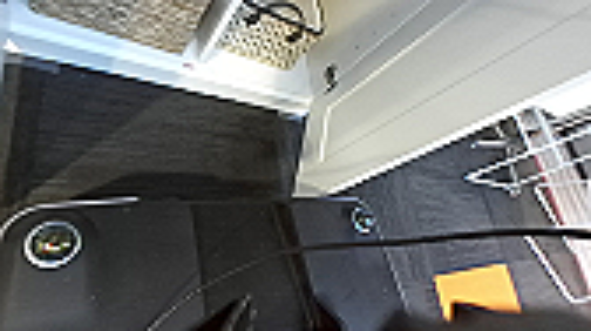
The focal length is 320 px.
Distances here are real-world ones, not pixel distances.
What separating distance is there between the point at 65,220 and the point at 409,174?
1213 millimetres

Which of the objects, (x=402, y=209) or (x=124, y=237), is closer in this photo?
(x=124, y=237)

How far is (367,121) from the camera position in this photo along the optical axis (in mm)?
749

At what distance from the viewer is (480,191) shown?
63.29 inches

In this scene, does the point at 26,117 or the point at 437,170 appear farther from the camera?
the point at 437,170

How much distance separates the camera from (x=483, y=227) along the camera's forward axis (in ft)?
4.958

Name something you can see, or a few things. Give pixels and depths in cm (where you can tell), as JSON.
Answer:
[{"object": "white panelled door", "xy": [423, 79], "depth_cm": 63.2}, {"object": "white wire rack", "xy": [536, 160]}]

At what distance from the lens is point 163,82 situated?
0.844 m

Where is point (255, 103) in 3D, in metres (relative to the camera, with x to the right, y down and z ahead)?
(-0.116, -0.226, 1.014)

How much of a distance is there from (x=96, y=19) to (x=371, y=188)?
94.4 cm

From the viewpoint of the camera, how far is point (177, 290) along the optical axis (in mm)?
438

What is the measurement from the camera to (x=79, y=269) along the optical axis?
1.263 ft

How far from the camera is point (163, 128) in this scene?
0.806 m

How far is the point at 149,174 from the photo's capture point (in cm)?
74.6

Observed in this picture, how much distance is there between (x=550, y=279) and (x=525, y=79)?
1786 millimetres

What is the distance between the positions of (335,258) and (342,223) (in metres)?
0.086

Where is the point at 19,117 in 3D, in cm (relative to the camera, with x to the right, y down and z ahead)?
(-54.9, -11.4, 63.3)

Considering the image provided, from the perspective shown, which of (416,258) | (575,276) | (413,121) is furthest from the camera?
(575,276)
